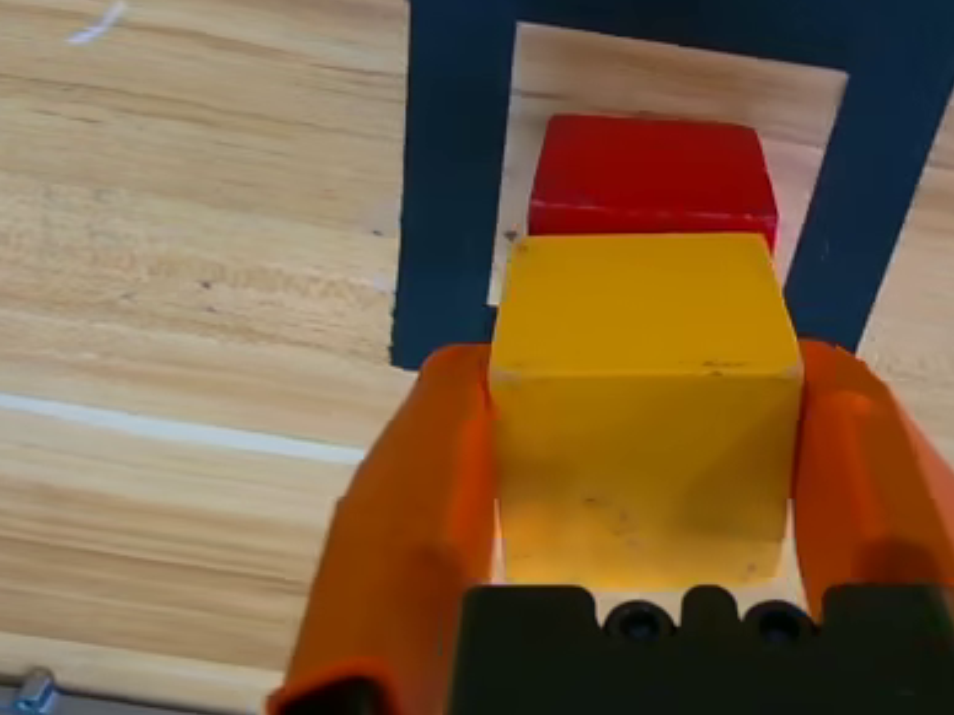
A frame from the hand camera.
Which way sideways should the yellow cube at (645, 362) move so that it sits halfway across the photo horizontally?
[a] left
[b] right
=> [a]
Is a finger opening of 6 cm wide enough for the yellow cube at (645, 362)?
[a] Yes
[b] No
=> [a]
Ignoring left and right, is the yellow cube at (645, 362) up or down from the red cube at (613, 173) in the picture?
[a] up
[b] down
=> [b]
